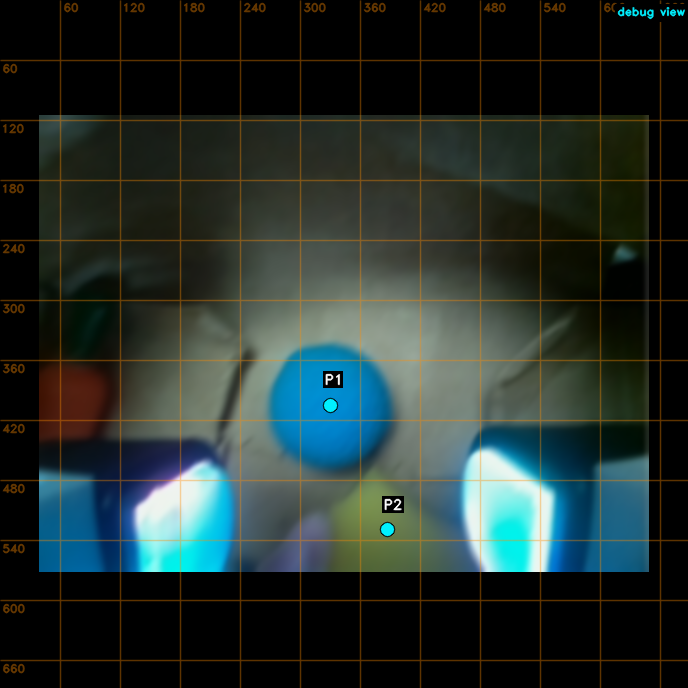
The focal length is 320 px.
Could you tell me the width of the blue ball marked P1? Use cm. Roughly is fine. 4 cm
